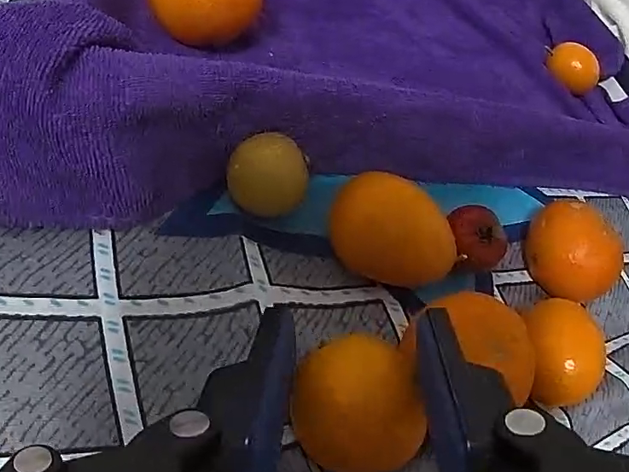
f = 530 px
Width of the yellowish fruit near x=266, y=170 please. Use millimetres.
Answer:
roughly 23 mm
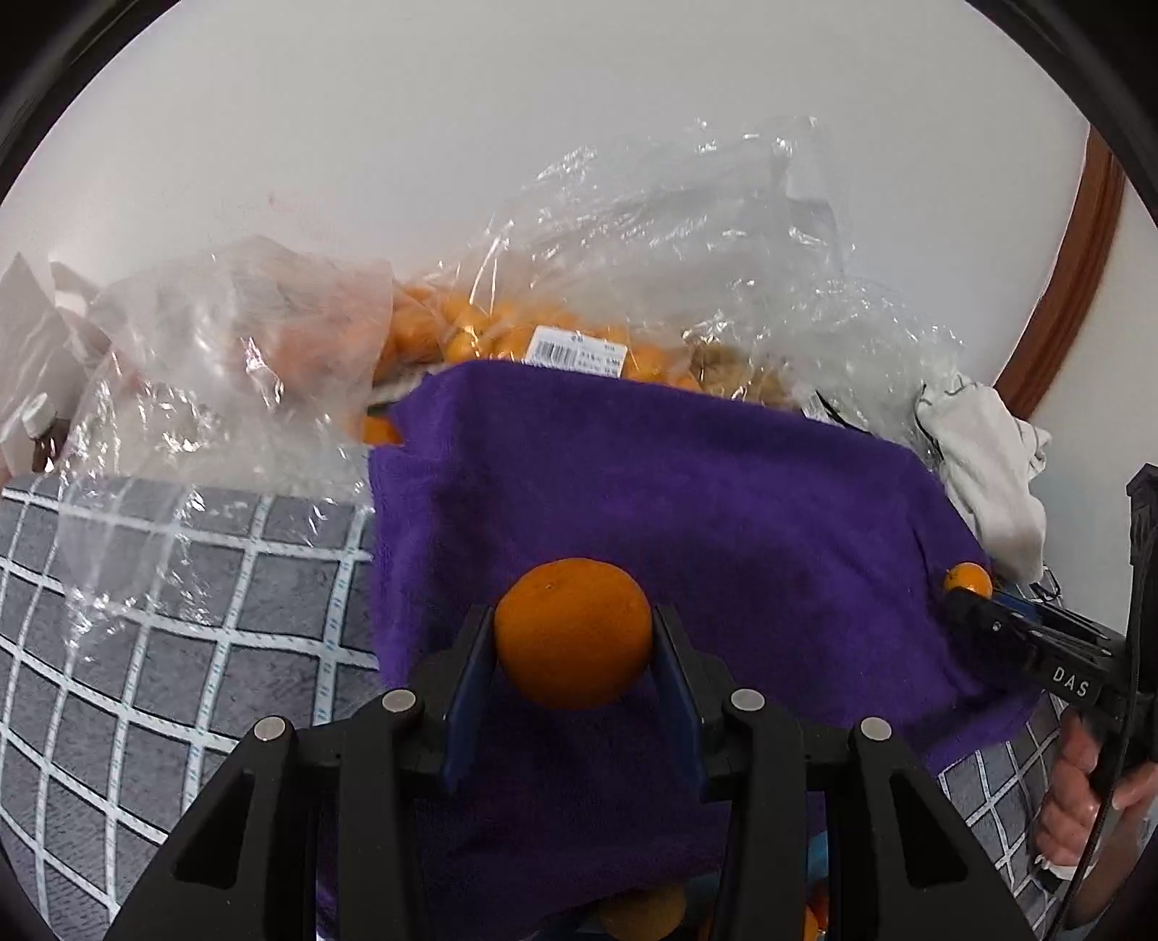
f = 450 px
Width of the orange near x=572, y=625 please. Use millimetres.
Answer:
roughly 38 mm
